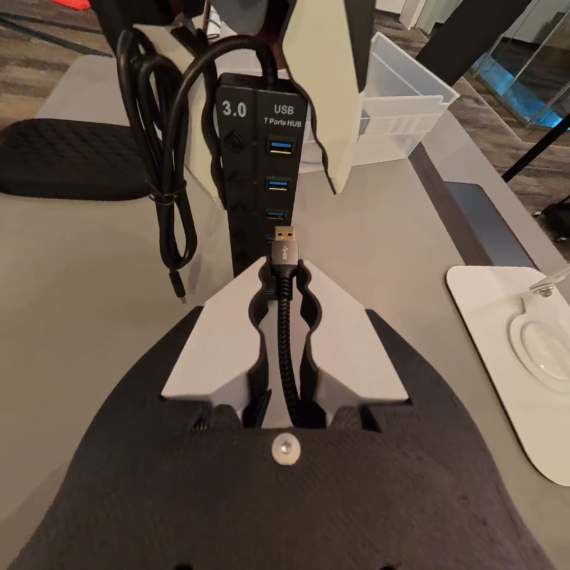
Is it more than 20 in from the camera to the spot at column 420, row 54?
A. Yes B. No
A
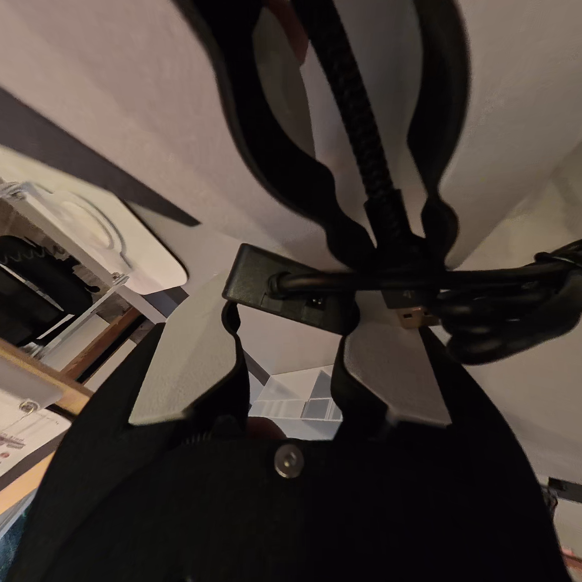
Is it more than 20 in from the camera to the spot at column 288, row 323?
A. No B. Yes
A
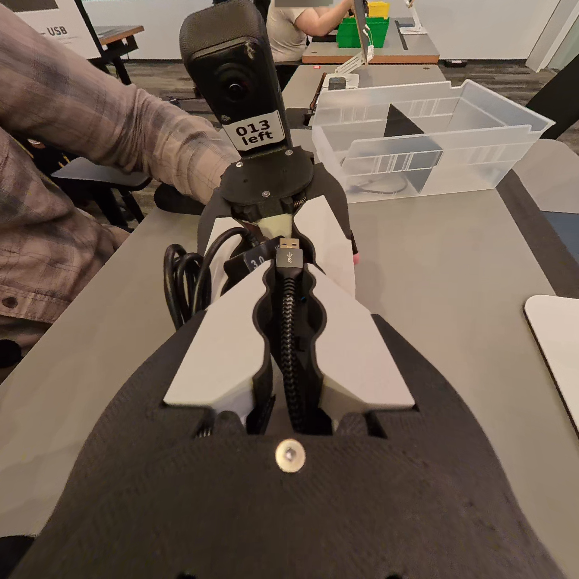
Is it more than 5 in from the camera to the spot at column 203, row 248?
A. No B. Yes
B
